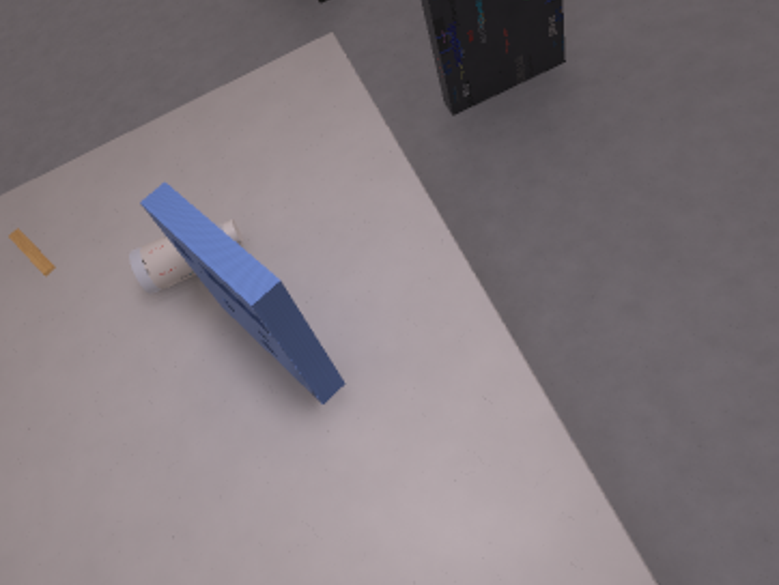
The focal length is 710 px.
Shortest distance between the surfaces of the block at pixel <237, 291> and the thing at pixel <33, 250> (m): 0.290
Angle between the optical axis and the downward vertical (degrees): 38
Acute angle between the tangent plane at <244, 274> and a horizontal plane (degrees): 0
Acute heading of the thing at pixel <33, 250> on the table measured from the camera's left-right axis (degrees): 44
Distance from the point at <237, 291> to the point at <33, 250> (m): 0.544
